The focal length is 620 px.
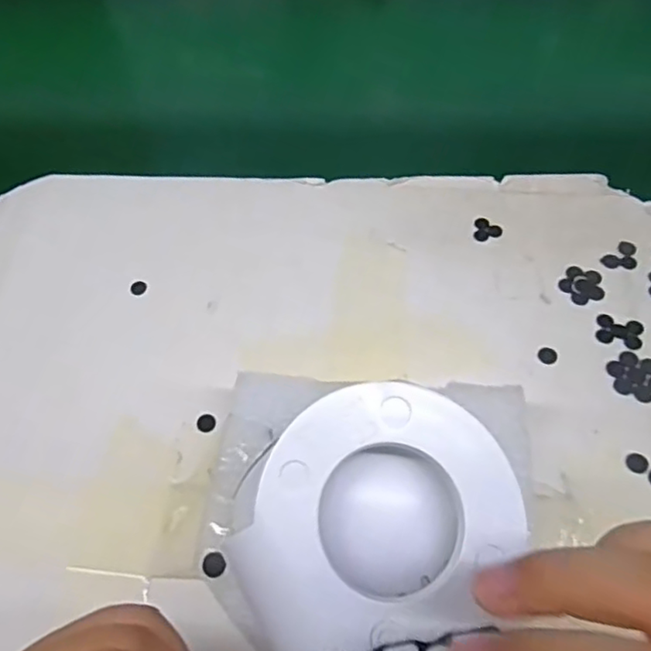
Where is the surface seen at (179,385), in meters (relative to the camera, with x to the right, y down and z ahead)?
(-0.087, 0.034, 0.368)

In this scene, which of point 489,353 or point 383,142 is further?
point 383,142

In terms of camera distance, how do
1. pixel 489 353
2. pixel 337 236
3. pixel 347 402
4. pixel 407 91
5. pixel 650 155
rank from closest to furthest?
pixel 347 402 → pixel 489 353 → pixel 337 236 → pixel 650 155 → pixel 407 91

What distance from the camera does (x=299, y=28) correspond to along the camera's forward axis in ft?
4.12

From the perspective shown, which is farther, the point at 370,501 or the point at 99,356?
the point at 99,356

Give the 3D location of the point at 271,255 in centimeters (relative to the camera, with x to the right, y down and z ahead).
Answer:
(-3.7, -4.8, 41.3)

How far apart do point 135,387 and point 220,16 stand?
1.07m

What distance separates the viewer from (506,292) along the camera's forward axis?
388mm

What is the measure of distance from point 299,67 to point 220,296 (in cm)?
106.2

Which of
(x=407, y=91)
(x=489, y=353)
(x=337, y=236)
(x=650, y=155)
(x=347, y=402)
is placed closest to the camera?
(x=347, y=402)

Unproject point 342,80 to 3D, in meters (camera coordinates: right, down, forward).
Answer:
(0.037, -0.546, 1.324)

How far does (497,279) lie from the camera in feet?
1.29

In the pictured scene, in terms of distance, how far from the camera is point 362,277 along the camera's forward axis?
40.2cm

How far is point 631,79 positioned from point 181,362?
1097 millimetres

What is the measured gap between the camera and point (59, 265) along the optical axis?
0.41m

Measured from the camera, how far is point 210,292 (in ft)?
1.31

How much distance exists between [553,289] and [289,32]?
108.1 cm

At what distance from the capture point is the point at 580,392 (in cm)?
35.6

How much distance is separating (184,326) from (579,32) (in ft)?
3.56

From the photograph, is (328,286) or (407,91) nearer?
(328,286)

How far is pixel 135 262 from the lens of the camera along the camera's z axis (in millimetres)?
408

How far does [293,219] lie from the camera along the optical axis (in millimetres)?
424

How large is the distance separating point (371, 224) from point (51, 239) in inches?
8.71
